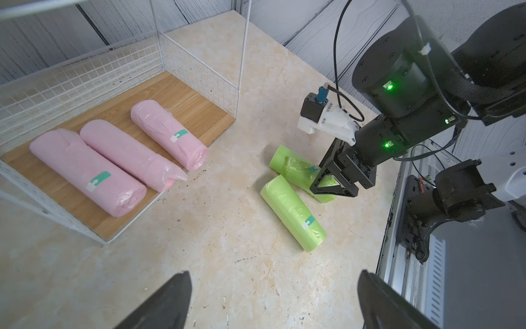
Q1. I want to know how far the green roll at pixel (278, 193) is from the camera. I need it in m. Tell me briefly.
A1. Looks like 0.312 meters.

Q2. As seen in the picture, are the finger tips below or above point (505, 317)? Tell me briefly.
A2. In the picture, the finger tips are above point (505, 317).

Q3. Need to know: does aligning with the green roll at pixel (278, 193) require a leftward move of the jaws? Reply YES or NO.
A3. NO

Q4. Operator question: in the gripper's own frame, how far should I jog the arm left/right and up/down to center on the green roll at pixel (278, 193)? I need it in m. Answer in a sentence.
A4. It's 0.016 meters to the right and 0.080 meters down in the gripper's frame.

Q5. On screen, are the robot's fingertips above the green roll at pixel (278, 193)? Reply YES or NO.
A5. NO.

